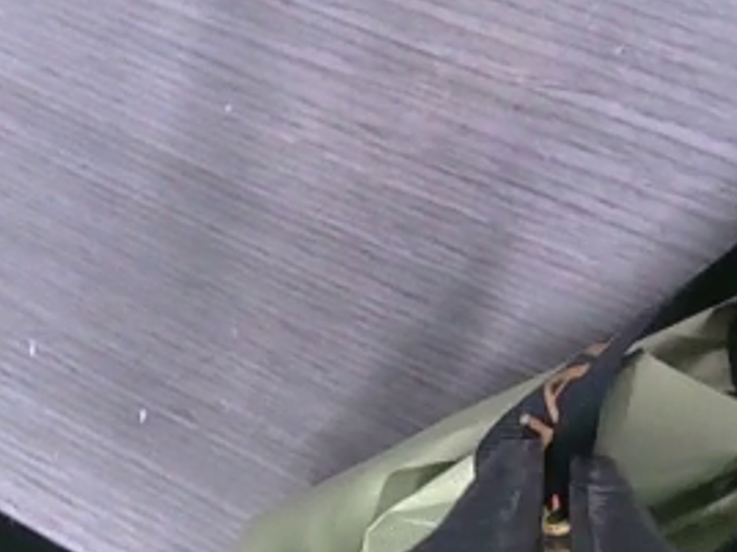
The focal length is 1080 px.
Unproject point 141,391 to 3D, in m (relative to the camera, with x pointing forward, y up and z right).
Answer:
(0.266, -0.028, -0.052)

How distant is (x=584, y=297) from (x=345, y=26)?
0.237 feet

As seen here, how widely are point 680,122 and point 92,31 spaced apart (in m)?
0.13

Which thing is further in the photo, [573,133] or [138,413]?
[138,413]

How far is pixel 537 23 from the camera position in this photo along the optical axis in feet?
0.66

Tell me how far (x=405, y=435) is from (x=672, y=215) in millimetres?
76

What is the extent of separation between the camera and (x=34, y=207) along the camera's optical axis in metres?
0.27

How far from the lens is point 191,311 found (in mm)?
255

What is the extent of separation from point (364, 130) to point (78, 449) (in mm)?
116

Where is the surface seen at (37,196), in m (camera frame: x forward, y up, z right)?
(0.271, 0.018, -0.076)

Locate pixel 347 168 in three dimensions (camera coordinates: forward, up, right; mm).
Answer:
(228, 22, -4)

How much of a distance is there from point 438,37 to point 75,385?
0.422ft

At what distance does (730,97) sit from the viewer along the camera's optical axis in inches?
7.31

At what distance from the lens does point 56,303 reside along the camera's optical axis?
275 mm

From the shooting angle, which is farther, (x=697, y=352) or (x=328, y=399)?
(x=328, y=399)

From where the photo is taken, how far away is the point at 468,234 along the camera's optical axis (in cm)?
21.6

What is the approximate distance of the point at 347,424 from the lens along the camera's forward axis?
0.786 feet

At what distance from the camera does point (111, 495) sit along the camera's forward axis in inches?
10.96

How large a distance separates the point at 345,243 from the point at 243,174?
0.03 meters

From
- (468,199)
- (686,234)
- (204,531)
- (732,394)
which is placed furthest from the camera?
(204,531)

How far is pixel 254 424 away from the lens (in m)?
0.25

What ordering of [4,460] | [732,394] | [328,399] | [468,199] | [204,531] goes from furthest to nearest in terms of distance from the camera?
1. [4,460]
2. [204,531]
3. [328,399]
4. [468,199]
5. [732,394]
